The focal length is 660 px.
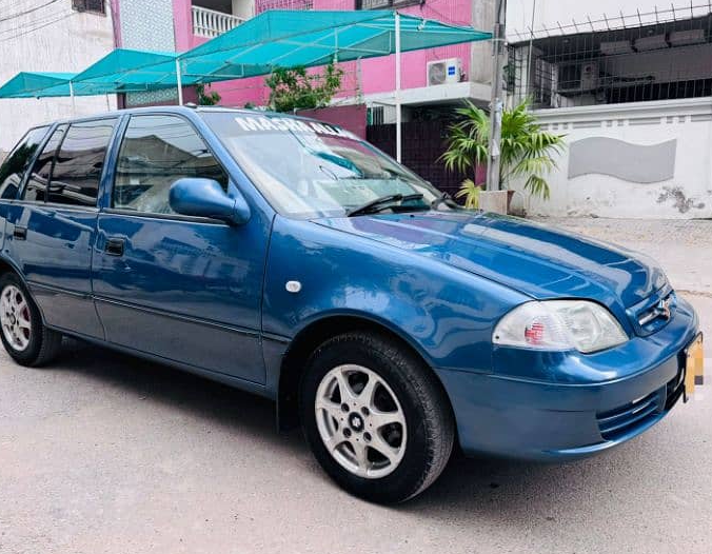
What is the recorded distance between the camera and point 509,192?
10414 mm

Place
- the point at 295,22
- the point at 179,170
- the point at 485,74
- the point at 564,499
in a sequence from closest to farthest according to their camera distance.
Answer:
the point at 564,499 → the point at 179,170 → the point at 295,22 → the point at 485,74

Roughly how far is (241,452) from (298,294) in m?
0.96

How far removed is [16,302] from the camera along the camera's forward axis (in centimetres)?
446

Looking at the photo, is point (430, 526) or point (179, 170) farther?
point (179, 170)

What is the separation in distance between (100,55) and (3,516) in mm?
23417

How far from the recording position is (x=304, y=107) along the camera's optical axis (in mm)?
14235

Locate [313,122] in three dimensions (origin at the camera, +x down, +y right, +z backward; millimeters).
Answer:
(-913, -253, -3927)

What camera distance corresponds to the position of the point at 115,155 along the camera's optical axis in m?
3.74

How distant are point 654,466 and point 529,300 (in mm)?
1301

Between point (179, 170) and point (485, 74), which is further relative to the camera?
point (485, 74)

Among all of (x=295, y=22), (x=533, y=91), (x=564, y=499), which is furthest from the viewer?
(x=533, y=91)

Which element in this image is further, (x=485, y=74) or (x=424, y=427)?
(x=485, y=74)

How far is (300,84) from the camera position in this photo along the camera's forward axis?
1548 centimetres

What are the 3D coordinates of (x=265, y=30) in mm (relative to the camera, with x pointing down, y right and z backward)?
(-3647, -1332, -9799)

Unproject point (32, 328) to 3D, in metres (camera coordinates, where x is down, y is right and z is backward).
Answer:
(0.34, -2.17, -4.37)

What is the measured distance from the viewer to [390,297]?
2538 millimetres

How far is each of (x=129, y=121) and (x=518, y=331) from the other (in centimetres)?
259

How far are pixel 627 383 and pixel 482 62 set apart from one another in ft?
41.1

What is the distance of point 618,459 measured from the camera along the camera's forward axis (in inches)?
123

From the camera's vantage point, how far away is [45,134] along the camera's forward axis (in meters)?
4.39

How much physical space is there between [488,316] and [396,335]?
0.39 metres

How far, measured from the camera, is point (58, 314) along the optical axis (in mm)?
4068
